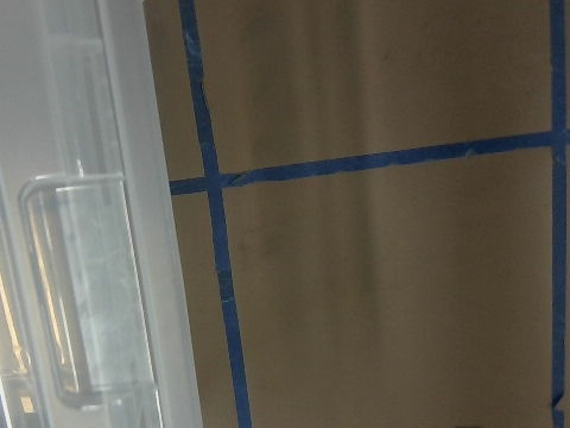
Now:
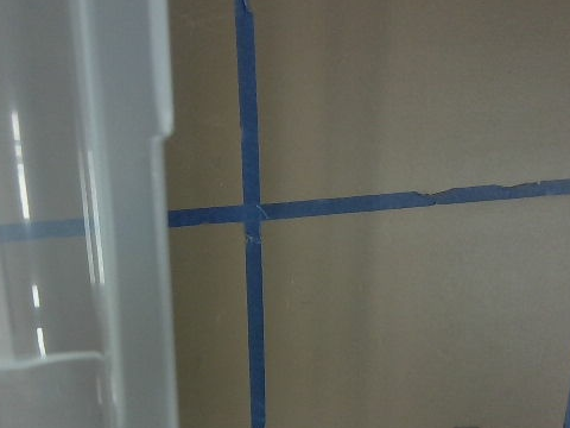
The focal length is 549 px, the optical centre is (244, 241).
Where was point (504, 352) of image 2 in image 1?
out of view
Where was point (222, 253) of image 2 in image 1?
[533, 175]
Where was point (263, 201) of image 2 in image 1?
[569, 127]
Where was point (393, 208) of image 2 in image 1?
out of view
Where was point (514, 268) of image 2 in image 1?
out of view
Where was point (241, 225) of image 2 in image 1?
[550, 149]
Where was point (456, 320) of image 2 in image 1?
out of view
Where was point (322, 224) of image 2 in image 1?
out of view
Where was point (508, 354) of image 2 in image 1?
out of view
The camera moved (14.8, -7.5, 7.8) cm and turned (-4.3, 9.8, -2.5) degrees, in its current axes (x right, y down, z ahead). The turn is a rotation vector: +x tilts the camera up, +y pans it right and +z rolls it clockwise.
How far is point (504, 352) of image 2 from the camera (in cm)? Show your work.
Same point in image 1: out of view, so can't triangulate
Estimated depth ≈ 38.4 cm
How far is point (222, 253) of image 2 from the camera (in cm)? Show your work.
Same point in image 1: (533, 175)
Lens distortion: small
With the camera's turn undone = (533, 175) rotated by (4.3, -9.8, 2.5) degrees = (428, 149)
Parallax in x = 428 - 222 = 206 px
Pixels from centre = 428 - 244 = 184 px
Depth = (focal length * move right - pixels from centre * move ahead) / parallax = (549 * 14.8 - 184 * 7.8) / 206 = (8125.2 - 1435.2) / 206 = 6690 / 206 = 32.5 cm
